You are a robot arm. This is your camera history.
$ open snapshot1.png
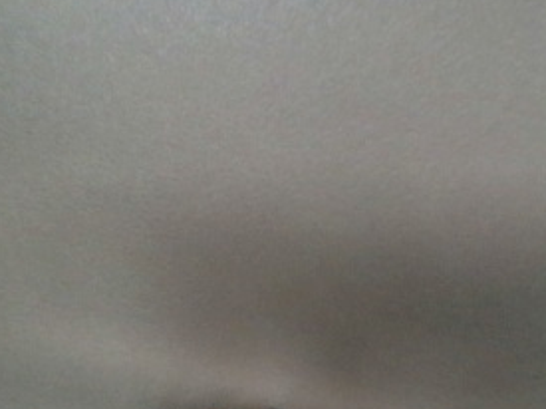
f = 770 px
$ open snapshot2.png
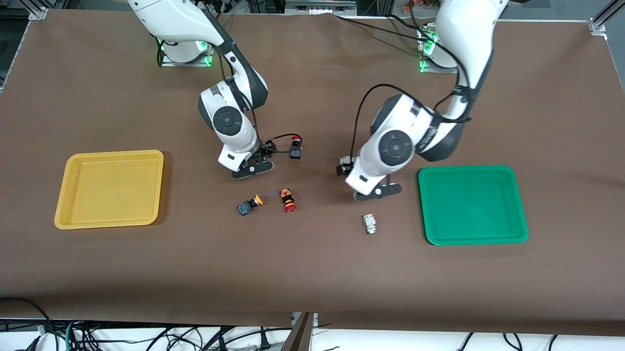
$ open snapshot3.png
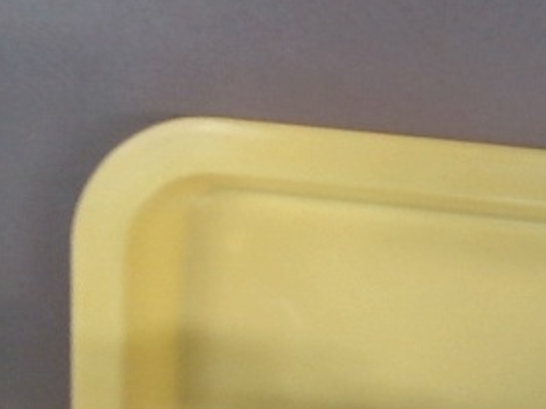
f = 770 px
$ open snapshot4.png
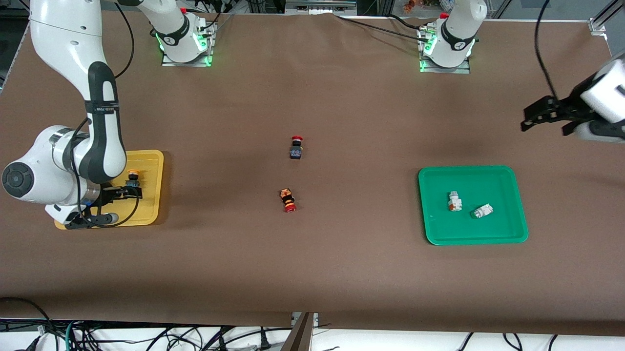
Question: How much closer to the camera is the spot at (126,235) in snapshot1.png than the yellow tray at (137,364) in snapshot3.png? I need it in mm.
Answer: 53 mm

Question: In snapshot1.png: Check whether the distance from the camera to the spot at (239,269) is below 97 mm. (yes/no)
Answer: No

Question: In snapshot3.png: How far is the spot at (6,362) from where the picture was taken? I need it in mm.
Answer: 249 mm

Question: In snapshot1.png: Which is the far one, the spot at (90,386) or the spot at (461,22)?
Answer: The spot at (90,386)

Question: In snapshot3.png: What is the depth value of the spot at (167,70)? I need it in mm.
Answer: 223 mm

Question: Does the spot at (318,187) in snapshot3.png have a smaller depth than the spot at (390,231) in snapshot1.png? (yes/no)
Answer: No

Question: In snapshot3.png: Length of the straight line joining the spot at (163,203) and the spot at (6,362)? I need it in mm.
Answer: 86 mm

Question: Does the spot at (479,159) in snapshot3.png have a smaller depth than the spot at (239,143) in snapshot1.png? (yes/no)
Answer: No

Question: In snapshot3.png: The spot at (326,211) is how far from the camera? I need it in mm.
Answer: 224 mm

